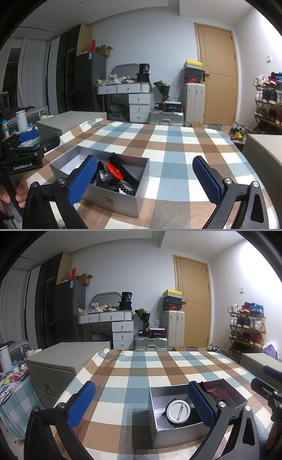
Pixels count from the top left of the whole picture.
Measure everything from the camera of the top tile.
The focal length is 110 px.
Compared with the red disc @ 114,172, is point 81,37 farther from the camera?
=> yes
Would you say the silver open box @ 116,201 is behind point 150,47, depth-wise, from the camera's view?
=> no
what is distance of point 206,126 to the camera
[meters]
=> ~1.850 m
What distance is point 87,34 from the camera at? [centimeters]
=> ~203.5 cm
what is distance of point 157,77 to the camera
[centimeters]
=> ~207.4 cm
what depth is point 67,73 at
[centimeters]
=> ~210.6 cm
